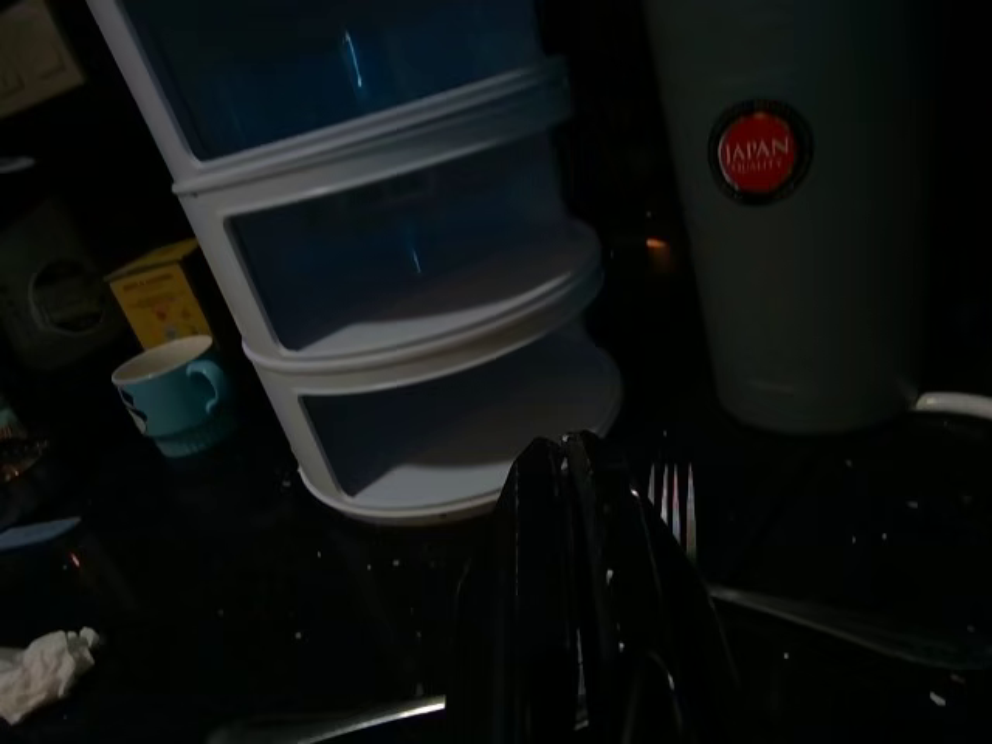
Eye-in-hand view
> If a point cloud filter discards everything nearer than a cutoff distance, which of the fork at (x=675, y=501) or the blue mug at (x=172, y=394) could survive while the other is cut?
a) the blue mug
b) the fork
a
> With depth measured from the camera, does `depth(the fork at (x=675, y=501)) > depth(the blue mug at (x=172, y=394))` hold?
a) yes
b) no
b
> Which side of the fork at (x=675, y=501) needs a block so the blue mug at (x=172, y=394) can't slide sideways into it, right or left, from the camera's view?
a) left
b) right
a
> Poking the fork at (x=675, y=501) so it moves away from the image's vertical centre line: left or right side?
a) right
b) left
b
